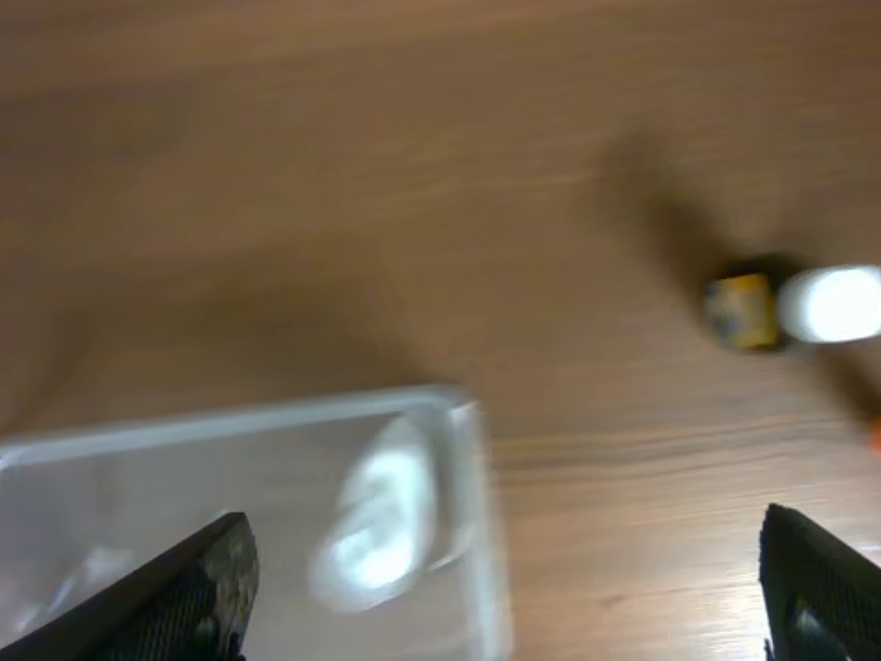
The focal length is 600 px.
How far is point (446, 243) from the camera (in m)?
0.346
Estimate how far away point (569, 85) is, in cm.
34.3
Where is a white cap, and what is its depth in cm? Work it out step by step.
Pixel: (841, 302)
Edge pixels: (838, 266), (844, 339)
Span in the image = √((844 - 838)² + (339 - 266)²) = 73 px
True span ≈ 3.0 cm
Distance = focal length × true span / span in the image = 600 × 3.0 / 73 = 24.7 cm
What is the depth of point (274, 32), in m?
0.345
